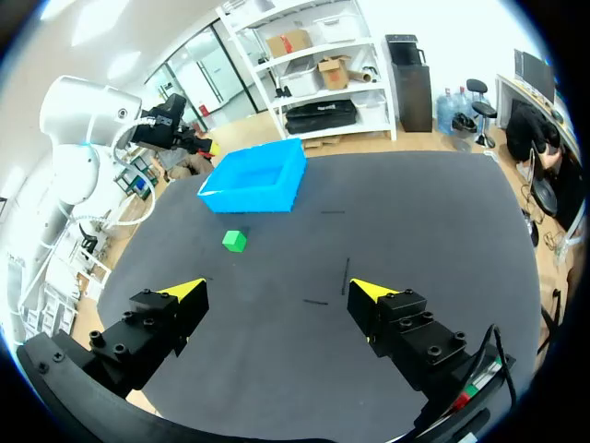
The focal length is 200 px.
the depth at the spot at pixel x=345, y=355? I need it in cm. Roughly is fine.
The spot at pixel x=345, y=355 sits about 19 centimeters away.

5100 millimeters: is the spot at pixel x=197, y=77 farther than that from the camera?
No.

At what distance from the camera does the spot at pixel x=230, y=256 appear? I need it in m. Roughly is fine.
0.37 meters, roughly.

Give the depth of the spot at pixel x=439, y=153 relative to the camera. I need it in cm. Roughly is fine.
Its depth is about 33 centimeters.

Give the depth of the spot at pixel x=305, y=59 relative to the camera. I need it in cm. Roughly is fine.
131 centimeters or so.

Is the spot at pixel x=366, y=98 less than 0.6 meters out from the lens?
No.

